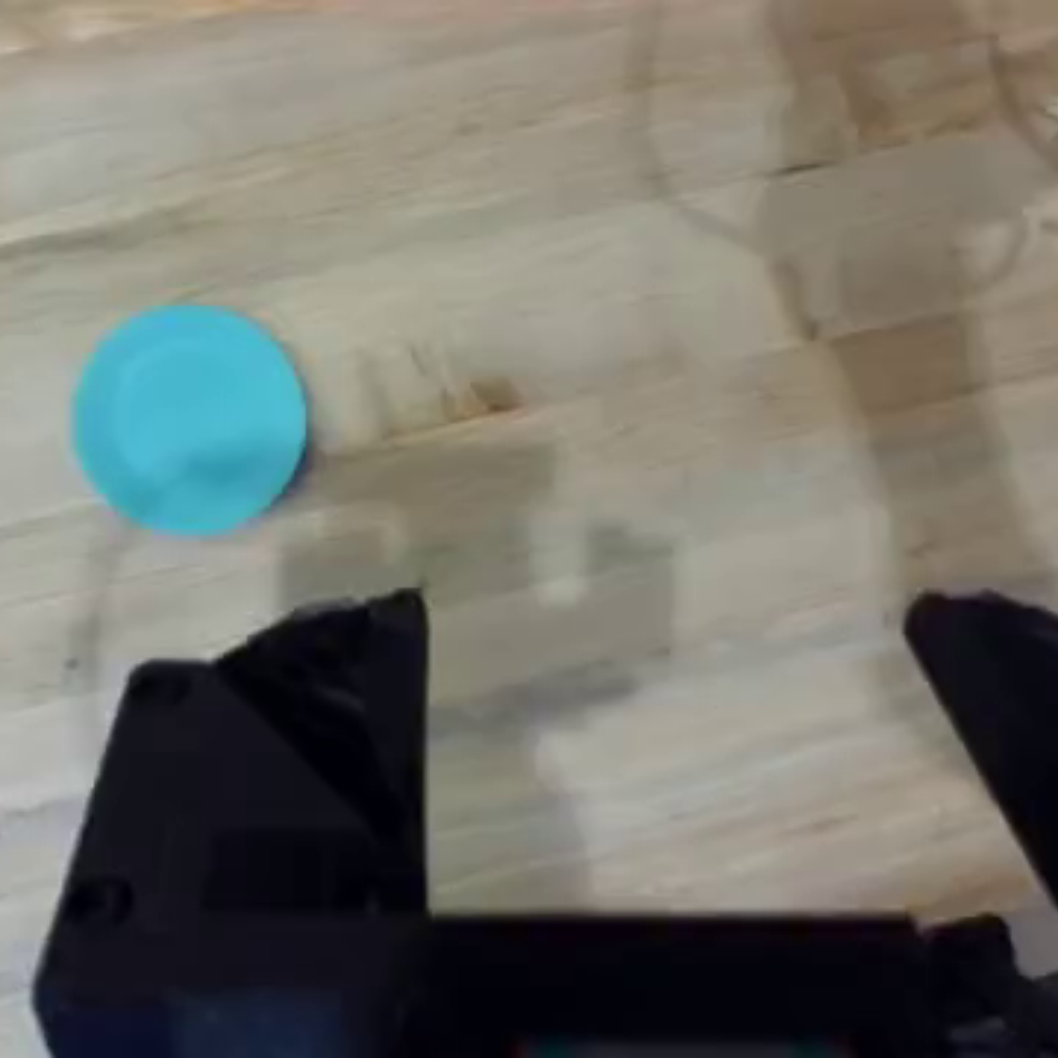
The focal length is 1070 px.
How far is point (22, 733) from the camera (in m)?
0.538
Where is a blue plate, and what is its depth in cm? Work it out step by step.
Location: (189, 395)
Endpoints: (74, 420), (307, 420)
Size in the image = 307 − 74 = 233 px
Real size ≈ 11.6 cm
Distance from the camera = focal length × real size / size in the image = 1070 × 11.6 / 233 = 53.3 cm
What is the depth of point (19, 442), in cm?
53.8
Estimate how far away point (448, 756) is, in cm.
55.2
